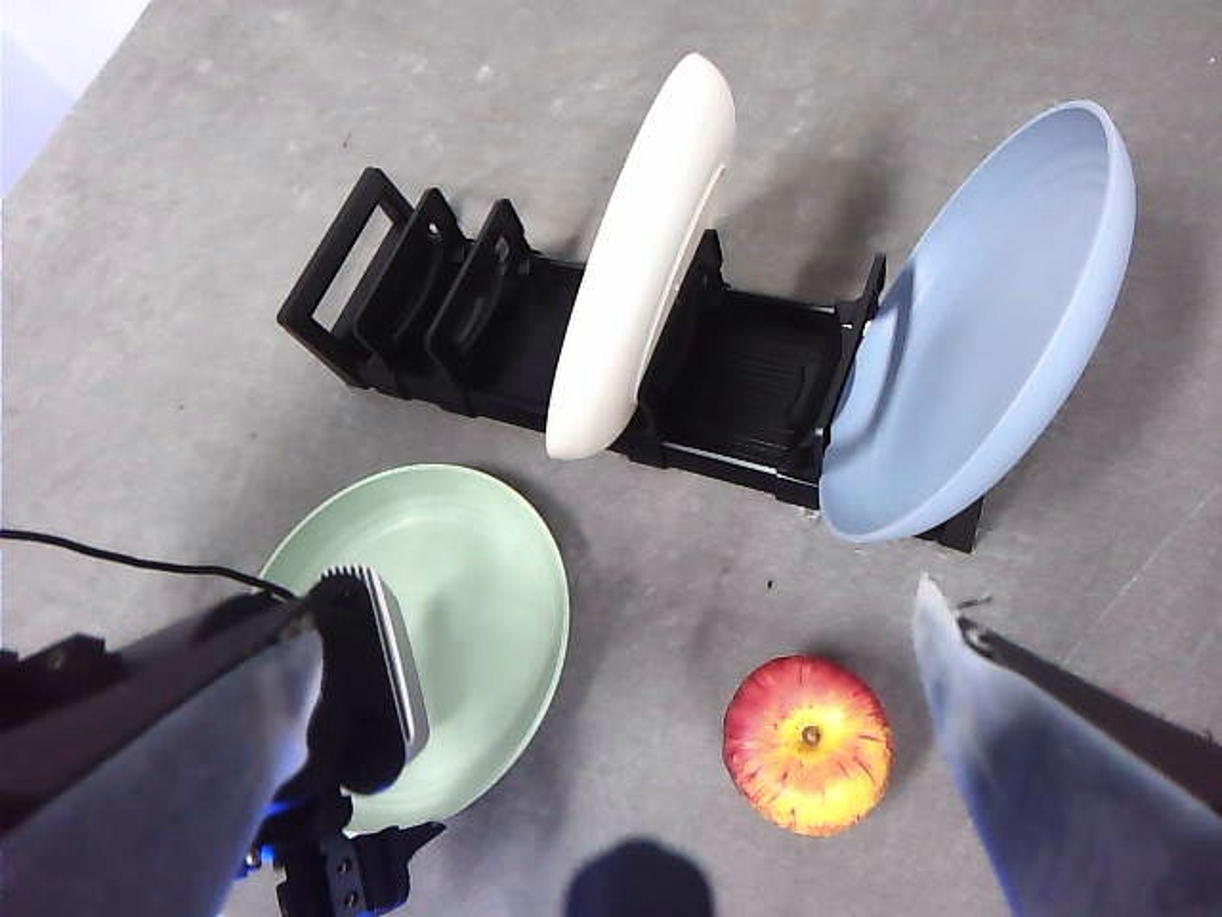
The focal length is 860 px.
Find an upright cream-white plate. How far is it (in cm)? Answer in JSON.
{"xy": [638, 247], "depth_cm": 32.1}
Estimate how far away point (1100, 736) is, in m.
0.091
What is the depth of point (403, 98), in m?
0.683
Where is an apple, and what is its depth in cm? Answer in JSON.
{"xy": [808, 742], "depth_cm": 34.9}
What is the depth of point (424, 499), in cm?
51.5
